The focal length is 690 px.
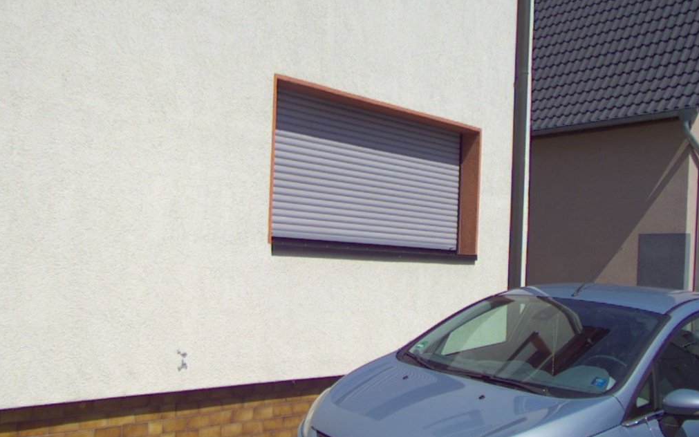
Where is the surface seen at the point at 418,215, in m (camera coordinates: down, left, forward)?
(-0.02, -0.63, 6.73)

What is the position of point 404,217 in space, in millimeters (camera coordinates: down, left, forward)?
(-4, -493, 6604)

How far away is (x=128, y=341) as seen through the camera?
4.31 metres

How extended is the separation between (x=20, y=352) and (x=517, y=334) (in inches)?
133

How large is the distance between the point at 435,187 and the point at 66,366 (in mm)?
4085

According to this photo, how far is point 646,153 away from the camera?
12070 millimetres

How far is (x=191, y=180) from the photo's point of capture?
4727mm

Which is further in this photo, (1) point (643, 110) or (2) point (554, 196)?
(2) point (554, 196)

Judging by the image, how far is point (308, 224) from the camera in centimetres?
575

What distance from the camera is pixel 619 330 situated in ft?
18.3

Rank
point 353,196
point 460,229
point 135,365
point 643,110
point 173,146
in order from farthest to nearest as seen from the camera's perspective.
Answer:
point 643,110 > point 460,229 > point 353,196 > point 173,146 > point 135,365

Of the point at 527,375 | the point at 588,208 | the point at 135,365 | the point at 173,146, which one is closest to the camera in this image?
the point at 135,365

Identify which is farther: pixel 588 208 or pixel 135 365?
pixel 588 208

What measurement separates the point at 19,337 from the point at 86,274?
1.79 ft

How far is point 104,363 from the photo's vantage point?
4.19m

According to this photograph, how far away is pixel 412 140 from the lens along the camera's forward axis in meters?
6.73

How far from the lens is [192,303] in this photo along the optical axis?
4692 millimetres

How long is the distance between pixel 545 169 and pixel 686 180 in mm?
2365

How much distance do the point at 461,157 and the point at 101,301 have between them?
166 inches

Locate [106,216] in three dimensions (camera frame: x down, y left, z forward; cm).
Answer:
(-2, 156, 425)

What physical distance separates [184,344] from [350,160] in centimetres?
228

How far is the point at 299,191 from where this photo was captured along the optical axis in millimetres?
5671

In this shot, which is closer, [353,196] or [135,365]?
[135,365]
